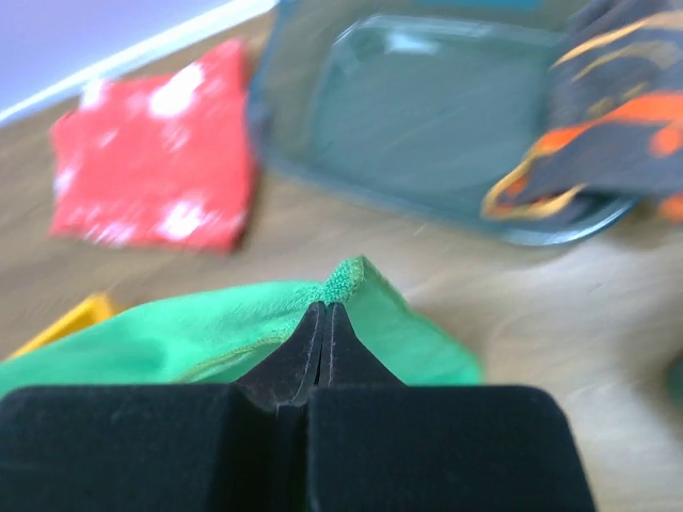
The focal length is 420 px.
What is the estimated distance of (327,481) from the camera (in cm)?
3.0

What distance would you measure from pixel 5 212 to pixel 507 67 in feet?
2.426

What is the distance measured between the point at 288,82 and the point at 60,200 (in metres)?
0.357

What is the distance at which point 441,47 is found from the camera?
45.5 cm

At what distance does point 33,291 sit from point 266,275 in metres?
0.383

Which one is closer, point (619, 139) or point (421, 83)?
point (619, 139)

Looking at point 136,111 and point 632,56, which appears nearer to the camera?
point 632,56

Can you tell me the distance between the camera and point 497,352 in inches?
15.83

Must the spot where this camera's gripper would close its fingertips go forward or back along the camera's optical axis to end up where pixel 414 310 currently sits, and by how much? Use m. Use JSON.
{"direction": "forward", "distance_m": 0.282}

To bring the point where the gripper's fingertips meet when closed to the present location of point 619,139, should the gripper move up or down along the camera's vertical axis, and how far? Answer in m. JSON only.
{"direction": "up", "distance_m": 0.106}

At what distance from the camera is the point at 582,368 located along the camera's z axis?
378 millimetres

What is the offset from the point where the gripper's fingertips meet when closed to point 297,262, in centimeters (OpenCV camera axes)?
(-4.8, -1.4, 32.9)

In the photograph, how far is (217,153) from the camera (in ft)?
1.594

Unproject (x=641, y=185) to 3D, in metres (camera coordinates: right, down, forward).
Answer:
(0.209, -0.051, 0.291)

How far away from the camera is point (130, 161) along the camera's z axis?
1.755 feet

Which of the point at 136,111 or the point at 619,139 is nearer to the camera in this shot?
the point at 619,139

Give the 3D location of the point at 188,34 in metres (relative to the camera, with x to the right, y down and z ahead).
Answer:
(-0.215, -0.307, 0.570)

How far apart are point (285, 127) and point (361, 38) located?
133 millimetres

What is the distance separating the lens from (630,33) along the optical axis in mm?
315

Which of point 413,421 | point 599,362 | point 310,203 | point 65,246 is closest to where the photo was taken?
point 413,421

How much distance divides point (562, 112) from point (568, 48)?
58 mm

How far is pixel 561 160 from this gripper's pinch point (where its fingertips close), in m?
0.282

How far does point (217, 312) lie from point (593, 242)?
1.116 ft

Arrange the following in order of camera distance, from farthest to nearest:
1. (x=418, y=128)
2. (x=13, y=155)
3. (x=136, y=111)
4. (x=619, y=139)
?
(x=13, y=155) > (x=136, y=111) > (x=418, y=128) > (x=619, y=139)

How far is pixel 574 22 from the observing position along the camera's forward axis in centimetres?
36.8

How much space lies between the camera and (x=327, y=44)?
0.479 m

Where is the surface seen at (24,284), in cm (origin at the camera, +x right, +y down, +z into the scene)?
(-47.5, 3.9, 61.3)
